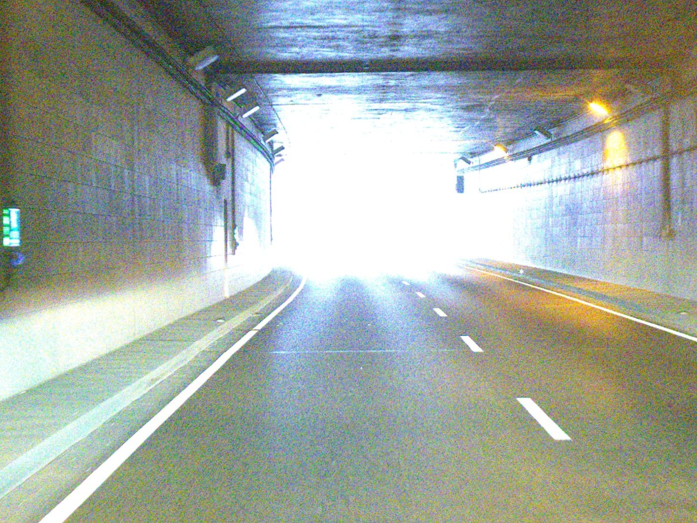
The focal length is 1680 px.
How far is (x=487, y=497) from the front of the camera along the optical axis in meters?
9.76

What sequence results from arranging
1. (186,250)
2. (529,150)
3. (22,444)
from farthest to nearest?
(529,150) > (186,250) > (22,444)

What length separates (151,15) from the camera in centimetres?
2213

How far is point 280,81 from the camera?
35.1m

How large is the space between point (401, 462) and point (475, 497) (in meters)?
1.54

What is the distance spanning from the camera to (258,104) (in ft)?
131

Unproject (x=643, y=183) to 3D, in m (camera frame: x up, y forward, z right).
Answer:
(1.73, 37.64, 6.59)

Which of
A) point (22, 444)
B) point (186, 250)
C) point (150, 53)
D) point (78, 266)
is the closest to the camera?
point (22, 444)

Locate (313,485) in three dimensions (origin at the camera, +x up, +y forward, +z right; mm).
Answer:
(-1348, 10197, -212)

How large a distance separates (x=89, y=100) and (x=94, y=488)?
7736mm

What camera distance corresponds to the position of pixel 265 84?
117 feet

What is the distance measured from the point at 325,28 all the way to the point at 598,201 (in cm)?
2012

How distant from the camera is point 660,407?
14.7 meters

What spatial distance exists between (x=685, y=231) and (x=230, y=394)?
60.7ft

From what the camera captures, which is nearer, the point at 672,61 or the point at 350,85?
the point at 672,61

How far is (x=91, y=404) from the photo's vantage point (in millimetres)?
13493

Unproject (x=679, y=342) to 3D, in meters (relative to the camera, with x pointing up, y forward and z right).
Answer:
(-1.08, 22.45, 4.41)

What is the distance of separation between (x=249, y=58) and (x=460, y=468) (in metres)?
20.0

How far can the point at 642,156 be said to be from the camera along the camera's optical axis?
3760 cm

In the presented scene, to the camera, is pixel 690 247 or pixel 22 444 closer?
pixel 22 444

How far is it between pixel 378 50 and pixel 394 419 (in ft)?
52.9

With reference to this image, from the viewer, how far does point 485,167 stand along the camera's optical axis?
249 ft
